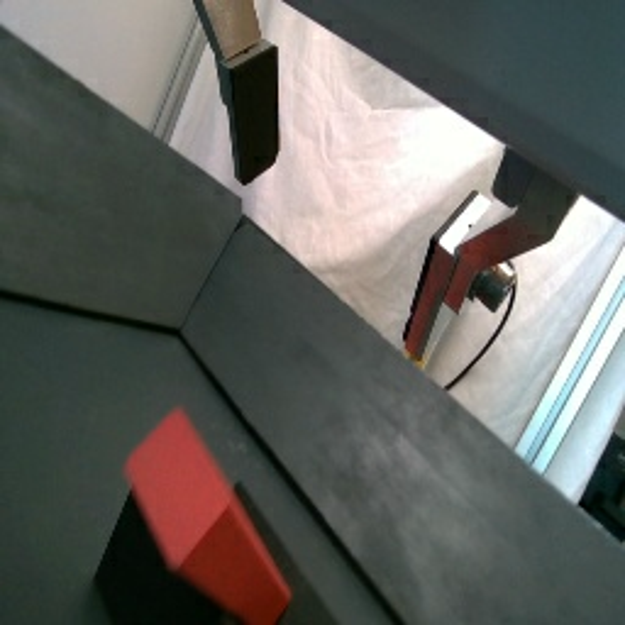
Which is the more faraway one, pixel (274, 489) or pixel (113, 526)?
Pixel (274, 489)

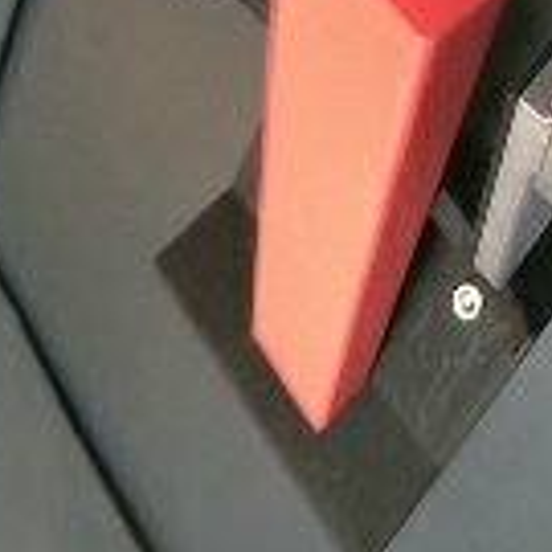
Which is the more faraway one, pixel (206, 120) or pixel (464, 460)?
Pixel (206, 120)

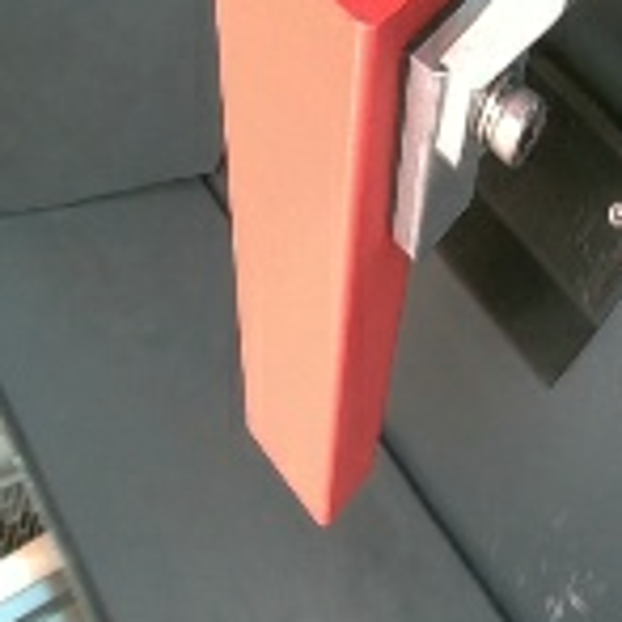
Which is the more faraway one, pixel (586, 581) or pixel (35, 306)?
Pixel (35, 306)

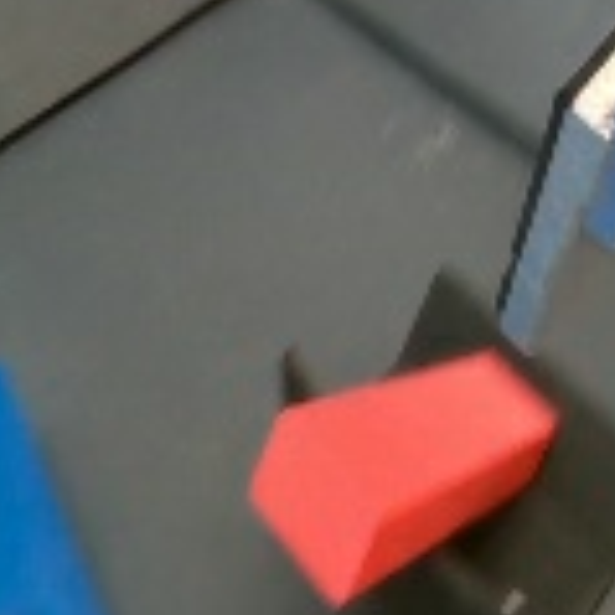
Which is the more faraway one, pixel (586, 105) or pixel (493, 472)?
Pixel (493, 472)

